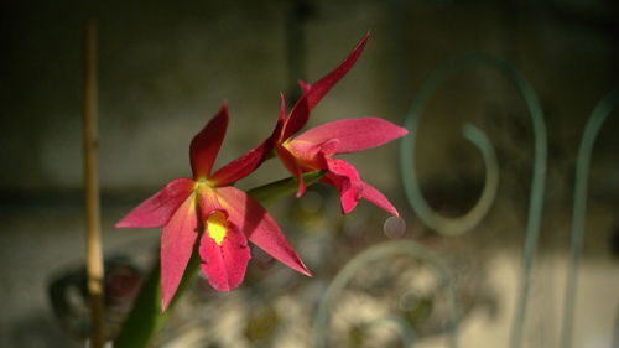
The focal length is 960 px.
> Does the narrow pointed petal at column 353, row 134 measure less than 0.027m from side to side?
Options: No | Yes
Yes
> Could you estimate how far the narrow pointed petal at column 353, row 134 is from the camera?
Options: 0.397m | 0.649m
0.397m
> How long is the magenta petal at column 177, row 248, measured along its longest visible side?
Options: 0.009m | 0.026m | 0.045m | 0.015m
0.045m
